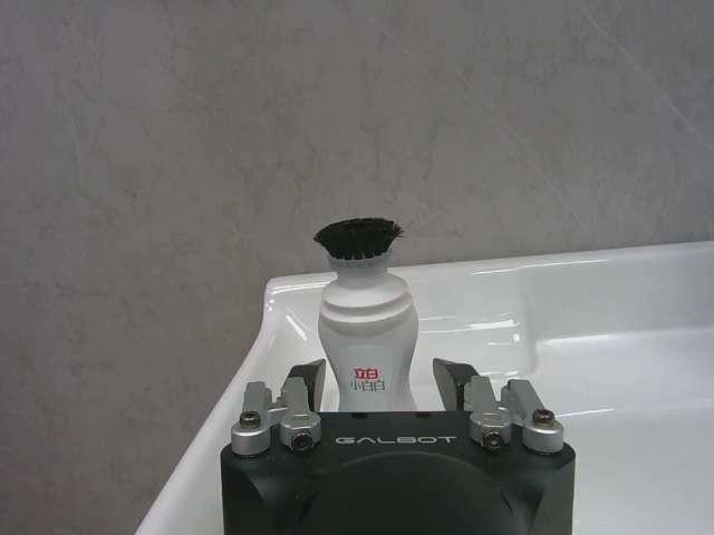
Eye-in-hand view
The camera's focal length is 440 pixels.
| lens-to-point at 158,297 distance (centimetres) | 40.5 |
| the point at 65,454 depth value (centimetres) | 46.6 |
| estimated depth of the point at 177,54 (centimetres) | 34.0 |
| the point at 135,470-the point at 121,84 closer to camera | point at 121,84 |
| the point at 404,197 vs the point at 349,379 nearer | point at 349,379 |
